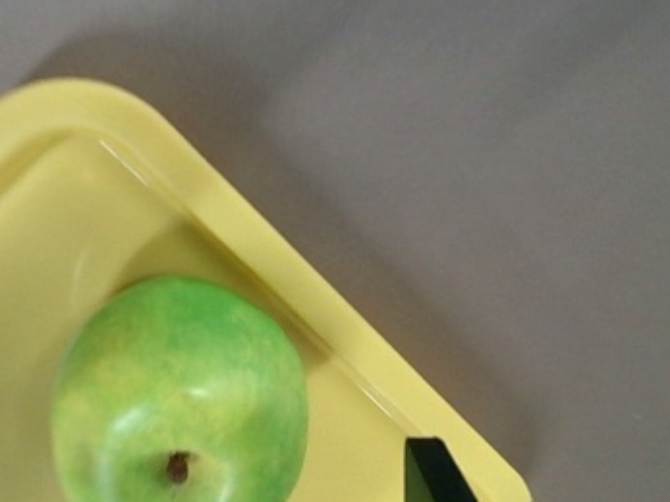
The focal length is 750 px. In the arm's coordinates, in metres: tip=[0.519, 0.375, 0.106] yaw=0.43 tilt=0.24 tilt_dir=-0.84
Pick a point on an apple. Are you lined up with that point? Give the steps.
Apple: at (180, 392)
Spot straight below the gripper: (180, 324)
Gap right in the image ≈ -0.001 m
Gap up in the image ≈ -0.012 m
Image right, in the arm's axes = (cos(yaw), sin(yaw)) = (cos(0.43), sin(0.43)) = (0.909, 0.417)
Image up, in the arm's axes = (-sin(yaw), cos(yaw)) = (-0.417, 0.909)
Move = gap right · image right + gap up · image up = -0.001 · (0.909, 0.417) + (-0.012) · (-0.417, 0.909) = (0.004, -0.011) m
Target = tip + move = (0.519, 0.375) + (0.004, -0.011) = (0.523, 0.364) m
Length of the move = √(0.004² + (-0.011)²) = 0.012 m
Lined up (within 0.02 m)? 0.012 < 0.02, so yes
